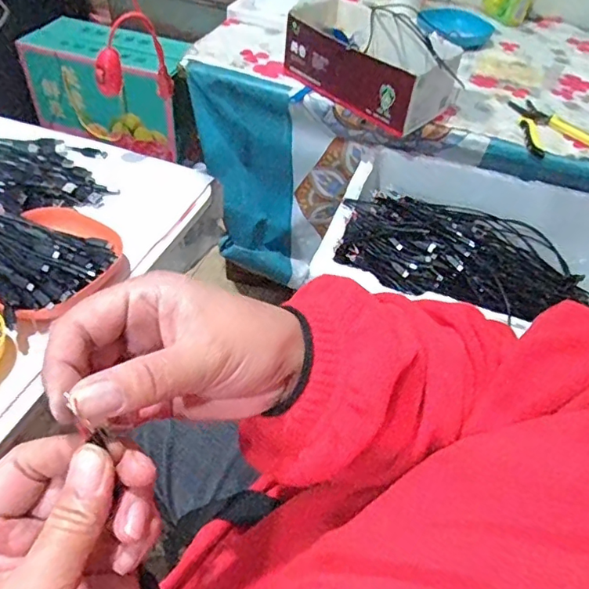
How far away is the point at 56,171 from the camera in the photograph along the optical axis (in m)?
0.66

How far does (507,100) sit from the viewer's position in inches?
33.25

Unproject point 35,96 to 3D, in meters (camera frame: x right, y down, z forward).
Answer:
(-0.521, -0.398, 1.064)

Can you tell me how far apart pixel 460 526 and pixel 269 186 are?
32.61 inches

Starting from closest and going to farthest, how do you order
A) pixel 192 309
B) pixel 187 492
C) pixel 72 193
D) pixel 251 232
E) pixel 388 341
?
pixel 192 309
pixel 388 341
pixel 187 492
pixel 72 193
pixel 251 232

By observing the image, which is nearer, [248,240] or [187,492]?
[187,492]

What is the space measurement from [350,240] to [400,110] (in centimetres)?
20.4

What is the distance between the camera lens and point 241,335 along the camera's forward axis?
24.1cm

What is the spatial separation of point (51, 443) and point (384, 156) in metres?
0.74

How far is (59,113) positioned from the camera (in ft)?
3.55

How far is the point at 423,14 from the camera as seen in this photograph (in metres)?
0.96

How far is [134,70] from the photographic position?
3.250 ft

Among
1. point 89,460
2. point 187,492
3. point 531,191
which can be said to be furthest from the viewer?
point 531,191

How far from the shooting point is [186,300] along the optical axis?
0.803 feet

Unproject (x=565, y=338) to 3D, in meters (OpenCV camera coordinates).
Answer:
(0.170, 0.028, 0.323)

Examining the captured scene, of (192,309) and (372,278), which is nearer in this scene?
(192,309)

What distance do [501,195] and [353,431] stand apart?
27.43 inches

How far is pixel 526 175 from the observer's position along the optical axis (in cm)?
80.5

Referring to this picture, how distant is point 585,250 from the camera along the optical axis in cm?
84.9

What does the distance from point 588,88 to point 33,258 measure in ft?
3.02

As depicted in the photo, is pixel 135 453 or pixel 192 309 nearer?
pixel 135 453

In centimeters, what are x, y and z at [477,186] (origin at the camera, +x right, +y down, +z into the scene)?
(30.0, -17.6, 85.1)

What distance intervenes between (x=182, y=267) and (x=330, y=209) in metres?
0.39
